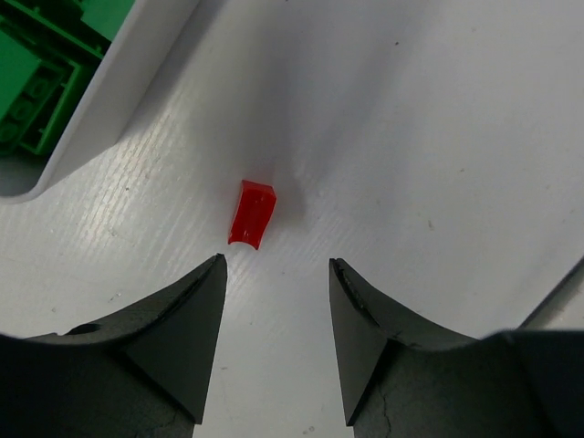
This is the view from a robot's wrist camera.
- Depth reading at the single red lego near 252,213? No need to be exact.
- 170 millimetres.
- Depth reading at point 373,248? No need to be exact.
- 202 millimetres.
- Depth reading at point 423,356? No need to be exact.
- 45 millimetres.
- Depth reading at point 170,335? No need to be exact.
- 80 millimetres.
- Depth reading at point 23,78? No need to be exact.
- 93 millimetres.
